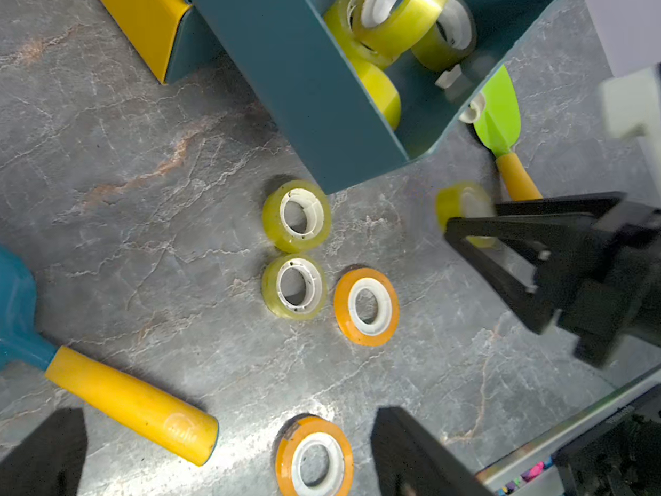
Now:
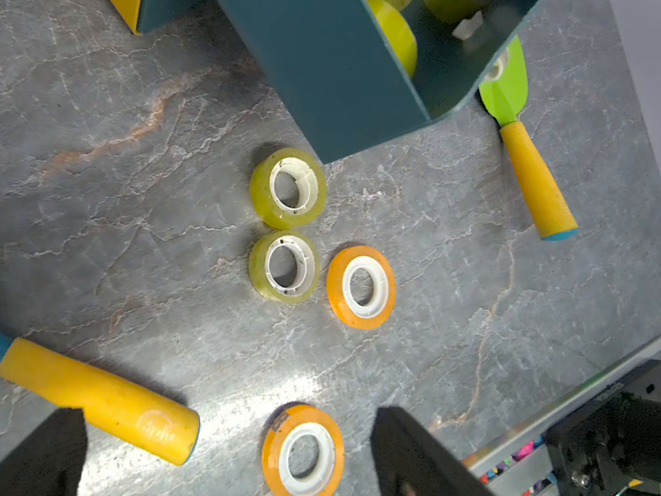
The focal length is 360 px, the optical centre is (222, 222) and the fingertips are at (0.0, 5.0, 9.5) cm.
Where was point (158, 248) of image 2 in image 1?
[181, 269]
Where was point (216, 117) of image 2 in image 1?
[231, 153]
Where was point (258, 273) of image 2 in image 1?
[270, 292]
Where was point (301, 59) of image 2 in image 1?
[303, 110]
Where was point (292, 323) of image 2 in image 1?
[302, 339]
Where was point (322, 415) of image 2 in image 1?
[331, 426]
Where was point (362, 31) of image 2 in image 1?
[349, 91]
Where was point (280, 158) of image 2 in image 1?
[289, 189]
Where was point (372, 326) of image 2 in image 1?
[377, 343]
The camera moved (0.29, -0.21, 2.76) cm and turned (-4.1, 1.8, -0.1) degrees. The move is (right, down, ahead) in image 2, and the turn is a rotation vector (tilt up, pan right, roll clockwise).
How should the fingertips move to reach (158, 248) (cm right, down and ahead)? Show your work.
Same point in image 1: (181, 269)
Lens distortion: small
With the camera's turn undone = (181, 269) rotated by (4.1, -1.8, 0.1) degrees = (170, 243)
Disparity in x = 170 − 158 = 12 px
Pixels from centre = 170 − 222 = -52 px
Depth = (focal length × move right − pixels from centre × move ahead) ÷ disparity = (360 × 0.29 − (-52) × 2.76) ÷ 12 = (104.4 − (-143.52)) ÷ 12 = 247.92 ÷ 12 = 20.7 cm
Right of the camera = (x − centre x) × depth ÷ focal length = (158 − 222) × 20.7 ÷ 360 = -3.7 cm
Down from the camera = (y − centre y) × depth ÷ focal length = (248 − 222) × 20.7 ÷ 360 = 1.5 cm
From the fingertips = (right, down, depth) − fingertips = (-3.7, 1.5, 20.7) − (0.0, 5.0, 9.5) = (-3.7, -3.5, 11.2) cm
If I closed now, would that point be between the fingertips? no
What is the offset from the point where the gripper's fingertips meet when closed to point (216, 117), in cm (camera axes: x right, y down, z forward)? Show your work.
Same point in image 1: (231, 153)
Lens distortion: small
With the camera's turn undone = (231, 153) rotated by (4.1, -1.8, 0.1) degrees = (220, 126)
Disparity in y = 126 − 117 = 9 px, too small to triangulate
Depth ≈ 23.7 cm
Right of the camera ≈ -0.4 cm
Down from the camera ≈ -6.5 cm
From the fingertips = (right, down, depth) − fingertips = (-0.4, -6.5, 23.7) − (0.0, 5.0, 9.5) = (-0.4, -11.5, 14.2) cm
If I closed now, would that point be between the fingertips? no
